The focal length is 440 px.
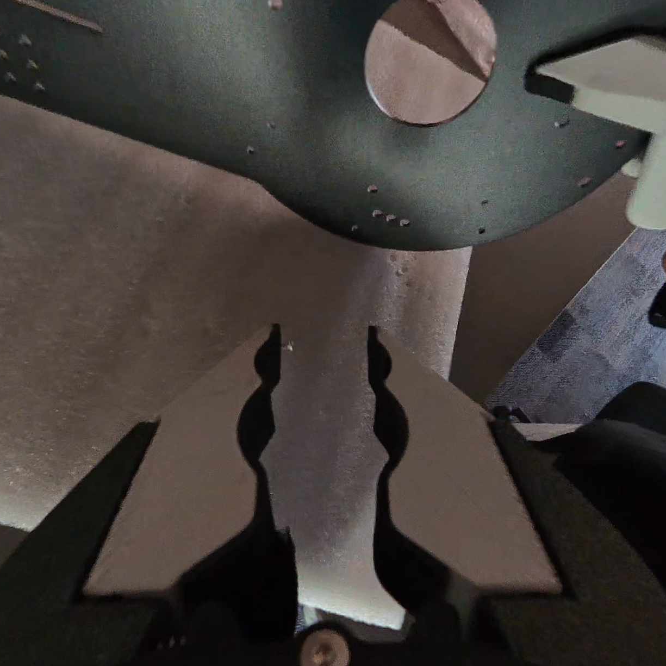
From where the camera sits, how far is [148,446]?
85 mm

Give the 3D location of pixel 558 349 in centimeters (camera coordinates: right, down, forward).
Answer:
(88.4, 7.7, 172.1)

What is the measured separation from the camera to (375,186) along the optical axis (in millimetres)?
186

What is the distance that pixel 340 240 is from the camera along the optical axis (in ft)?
0.686

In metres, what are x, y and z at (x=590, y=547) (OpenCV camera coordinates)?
(0.040, 0.034, 0.066)

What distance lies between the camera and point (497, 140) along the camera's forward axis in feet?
0.533

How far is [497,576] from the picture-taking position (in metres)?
0.061

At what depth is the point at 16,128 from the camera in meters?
0.178

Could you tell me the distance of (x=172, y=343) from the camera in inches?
6.46

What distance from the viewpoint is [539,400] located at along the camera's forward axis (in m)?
1.585

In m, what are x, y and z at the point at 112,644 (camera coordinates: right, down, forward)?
(-0.028, 0.040, 0.052)

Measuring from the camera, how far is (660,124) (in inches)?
5.17
